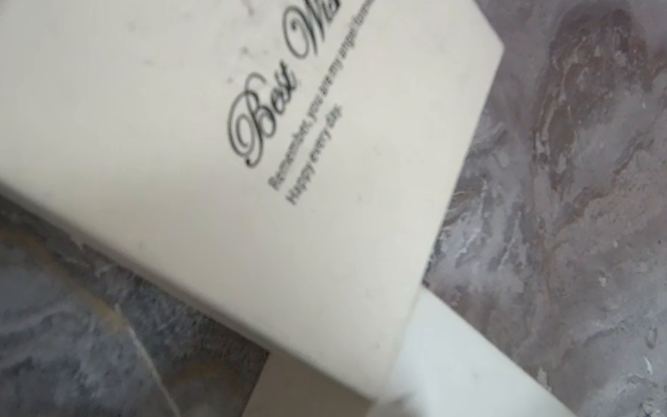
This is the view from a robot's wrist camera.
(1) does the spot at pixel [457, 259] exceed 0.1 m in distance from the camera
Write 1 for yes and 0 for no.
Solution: 1
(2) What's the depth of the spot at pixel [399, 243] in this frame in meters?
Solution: 0.099 m
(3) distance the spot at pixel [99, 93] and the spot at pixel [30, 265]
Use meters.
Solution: 0.038 m
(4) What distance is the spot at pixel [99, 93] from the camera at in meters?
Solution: 0.063 m
